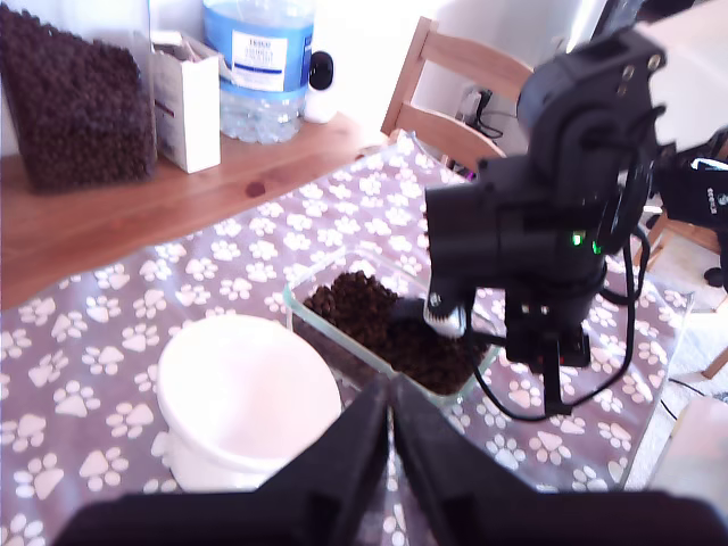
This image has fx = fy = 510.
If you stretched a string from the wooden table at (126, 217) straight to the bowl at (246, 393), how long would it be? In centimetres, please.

About 31.5 cm, straight-line.

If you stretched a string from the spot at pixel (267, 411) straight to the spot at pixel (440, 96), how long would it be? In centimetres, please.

About 119.0 cm, straight-line.

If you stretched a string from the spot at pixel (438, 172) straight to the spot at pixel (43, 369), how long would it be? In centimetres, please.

About 59.2 cm, straight-line.

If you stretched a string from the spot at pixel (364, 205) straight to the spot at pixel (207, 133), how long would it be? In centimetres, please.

About 22.6 cm, straight-line.

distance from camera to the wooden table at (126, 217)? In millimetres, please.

The camera is 594 mm from the wooden table at (126, 217).

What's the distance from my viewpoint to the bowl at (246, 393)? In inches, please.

Its depth is about 15.5 in.

